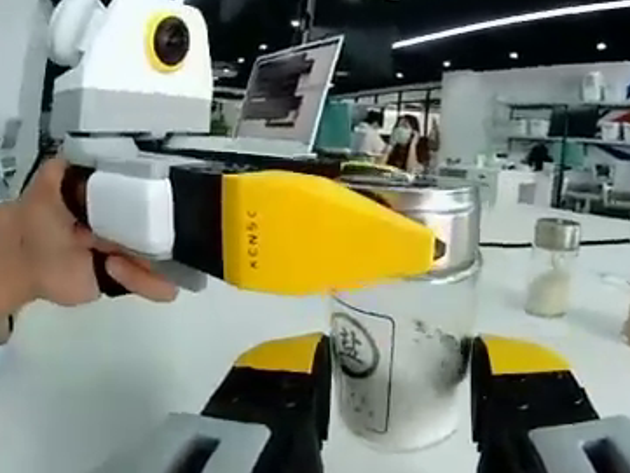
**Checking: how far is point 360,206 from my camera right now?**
7.7 cm

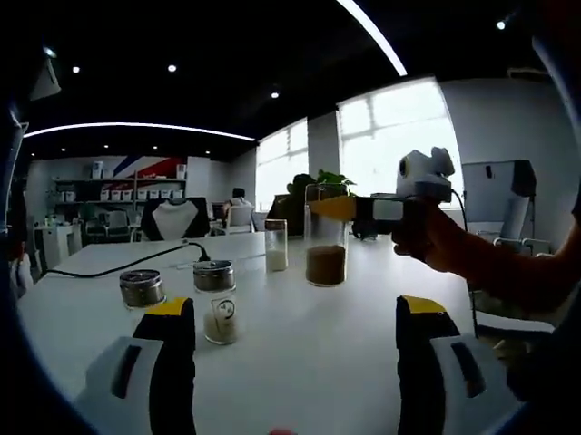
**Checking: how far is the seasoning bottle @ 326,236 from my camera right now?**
20.9 cm

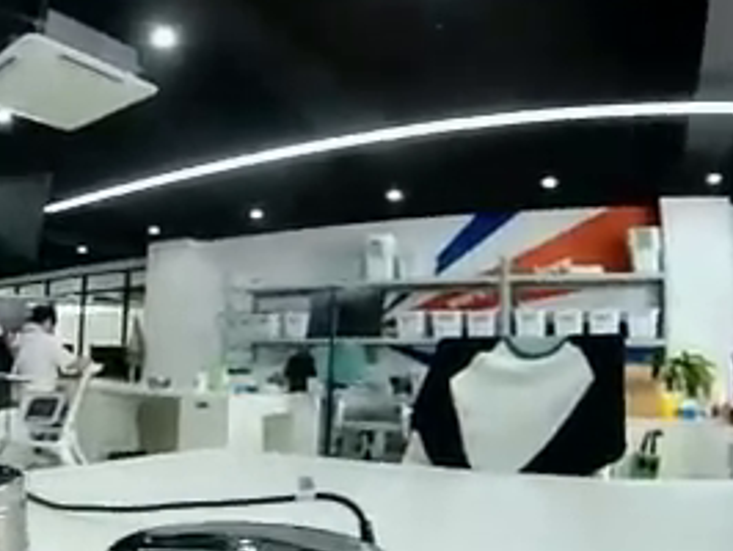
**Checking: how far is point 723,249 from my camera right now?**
436.7 cm

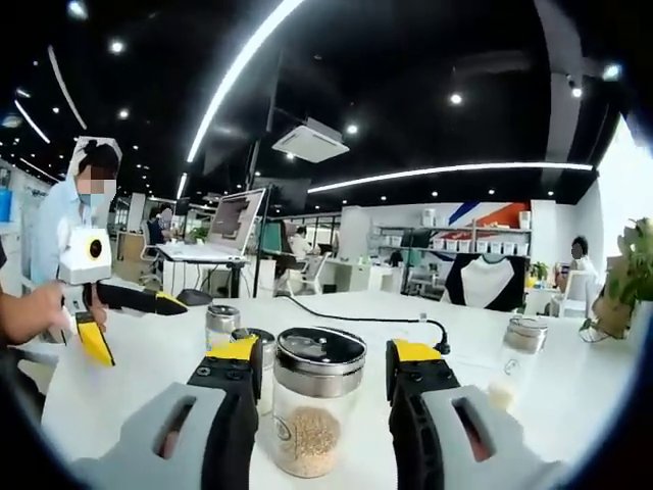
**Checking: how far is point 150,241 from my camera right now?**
266.9 cm

